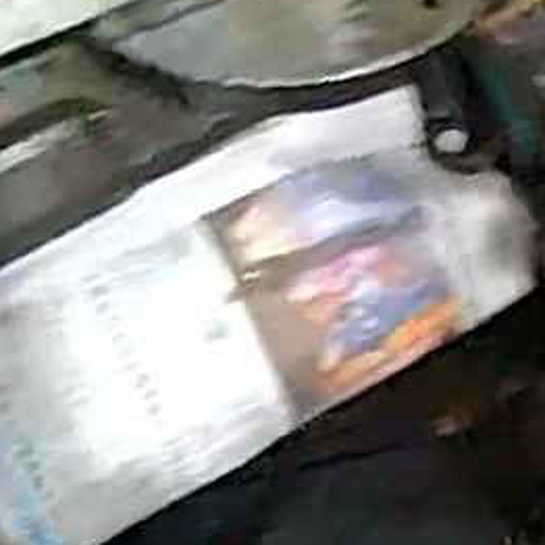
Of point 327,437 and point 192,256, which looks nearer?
point 192,256

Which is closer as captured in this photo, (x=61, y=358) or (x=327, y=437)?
(x=61, y=358)

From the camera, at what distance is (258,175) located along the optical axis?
1.772 ft

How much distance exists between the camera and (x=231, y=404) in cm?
54.4

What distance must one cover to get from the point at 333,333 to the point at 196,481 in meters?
0.079

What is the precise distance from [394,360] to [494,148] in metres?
0.114

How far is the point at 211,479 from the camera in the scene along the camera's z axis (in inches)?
21.83

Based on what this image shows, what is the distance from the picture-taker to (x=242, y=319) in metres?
0.533

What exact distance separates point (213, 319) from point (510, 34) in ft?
0.617

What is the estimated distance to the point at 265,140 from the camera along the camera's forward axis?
54.6 centimetres

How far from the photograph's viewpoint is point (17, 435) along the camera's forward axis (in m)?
0.519

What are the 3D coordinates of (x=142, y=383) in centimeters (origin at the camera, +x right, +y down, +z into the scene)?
(-4.9, 4.2, 53.2)

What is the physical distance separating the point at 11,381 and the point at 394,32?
0.193 metres

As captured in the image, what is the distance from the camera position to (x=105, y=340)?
0.526 m

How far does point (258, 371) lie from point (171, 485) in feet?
0.184

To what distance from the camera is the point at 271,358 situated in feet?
1.775

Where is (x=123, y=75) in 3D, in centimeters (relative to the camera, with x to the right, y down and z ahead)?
(-5.2, -6.8, 47.5)

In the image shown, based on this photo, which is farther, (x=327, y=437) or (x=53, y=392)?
(x=327, y=437)

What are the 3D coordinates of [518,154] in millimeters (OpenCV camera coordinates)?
(110, -52, 607)

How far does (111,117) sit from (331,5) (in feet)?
0.275

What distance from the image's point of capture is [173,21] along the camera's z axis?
43.5 centimetres
